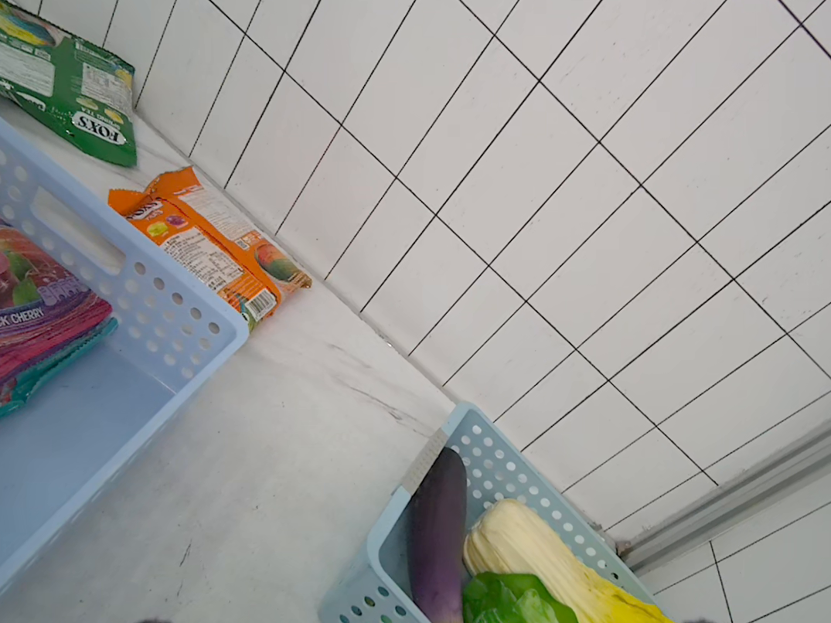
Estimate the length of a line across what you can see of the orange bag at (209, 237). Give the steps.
True size ≈ 15.3 cm
Edges: (149, 185), (280, 300)
Apparent size = √((280 - 149)² + (300 - 185)²) = 174 px
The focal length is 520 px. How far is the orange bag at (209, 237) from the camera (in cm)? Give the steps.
Depth = focal length · true size / apparent size = 520 · 15.3 / 174 = 45.7 cm
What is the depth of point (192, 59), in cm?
57.2
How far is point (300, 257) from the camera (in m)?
0.638
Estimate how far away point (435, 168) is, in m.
0.552
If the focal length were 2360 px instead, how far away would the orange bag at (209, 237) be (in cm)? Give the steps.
Depth = focal length · true size / apparent size = 2360 · 15.3 / 174 = 207.5 cm
